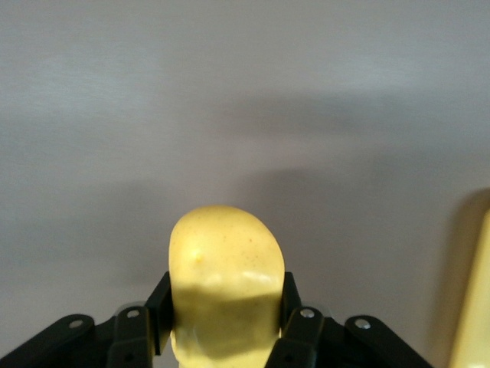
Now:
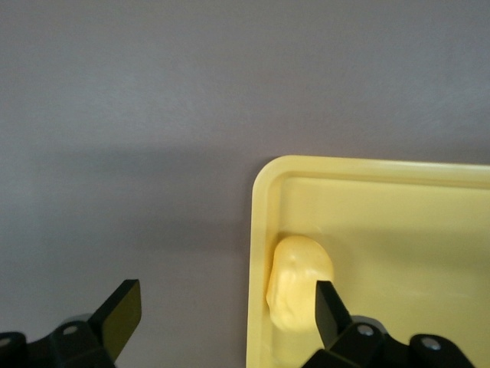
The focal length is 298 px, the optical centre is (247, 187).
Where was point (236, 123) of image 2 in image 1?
[456, 161]
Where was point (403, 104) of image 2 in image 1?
out of view
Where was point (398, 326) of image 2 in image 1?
out of view
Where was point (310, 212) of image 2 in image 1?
out of view
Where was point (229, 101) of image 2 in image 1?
[451, 137]
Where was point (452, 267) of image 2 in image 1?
out of view
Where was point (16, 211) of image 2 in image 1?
[130, 299]
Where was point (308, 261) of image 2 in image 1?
out of view
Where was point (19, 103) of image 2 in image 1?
[144, 147]
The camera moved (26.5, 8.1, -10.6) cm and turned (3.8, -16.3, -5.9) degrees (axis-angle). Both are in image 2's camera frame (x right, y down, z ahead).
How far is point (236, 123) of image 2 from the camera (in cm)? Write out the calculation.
Same point in image 1: (456, 161)
Lens distortion: small
With the camera's turn undone = (456, 161) rotated by (-3.8, 16.3, 5.9) degrees = (620, 210)
Shift in x = 620 - 236 = 384 px
Pixels from centre = 620 - 247 = 373 px
Depth = (focal length * move right - pixels from centre * move ahead) / shift = (298 * 26.5 - 373 * (-10.6)) / 384 = (7897 - (-3953.8)) / 384 = 11850.8 / 384 = 30.9 cm
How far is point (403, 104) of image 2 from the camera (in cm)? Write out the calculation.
Same point in image 1: out of view, so can't triangulate
Estimated depth ~ 27.2 cm
